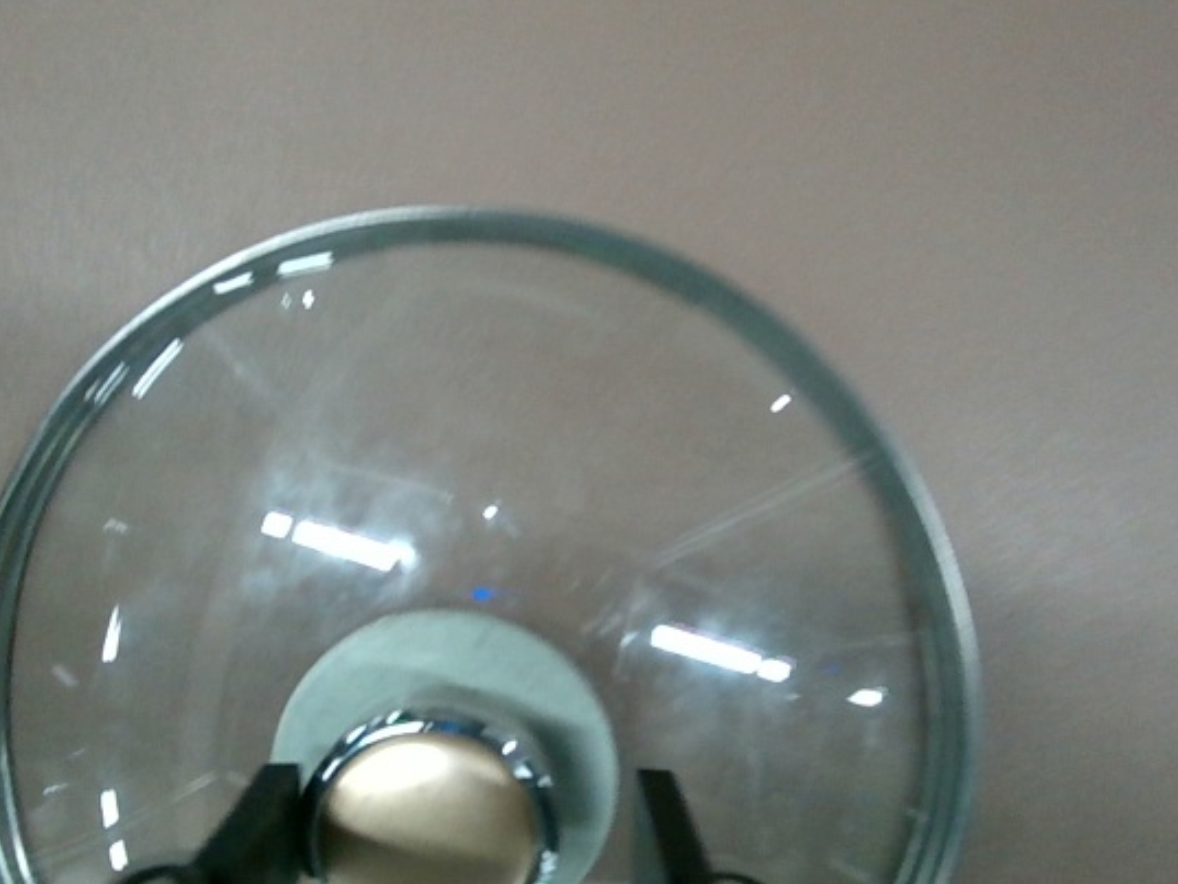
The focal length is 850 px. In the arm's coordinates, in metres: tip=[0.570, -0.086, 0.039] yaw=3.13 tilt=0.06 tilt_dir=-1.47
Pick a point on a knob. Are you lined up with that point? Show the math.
Knob: at (428, 832)
Where the gripper would land: (469, 837)
Gap right in the picture: about -0.005 m
Gap up in the picture: about 0.009 m
Picture right, in the arm's axes = (cos(yaw), sin(yaw)) = (cos(3.13), sin(3.13)) = (-1.000, 0.012)
Picture up, in the arm's axes = (-sin(yaw), cos(yaw)) = (-0.012, -1.000)
Move = gap right * picture right + gap up * picture up = -0.005 * (-1.000, 0.012) + 0.009 * (-0.012, -1.000) = (0.005, -0.009) m
Target = tip + move = (0.570, -0.086) + (0.005, -0.009) = (0.575, -0.095) m
Distance to move = sqrt(0.005^2 + (-0.009)^2) = 0.010 m
Lined up (within 0.02 m)? 0.010 < 0.02, so yes
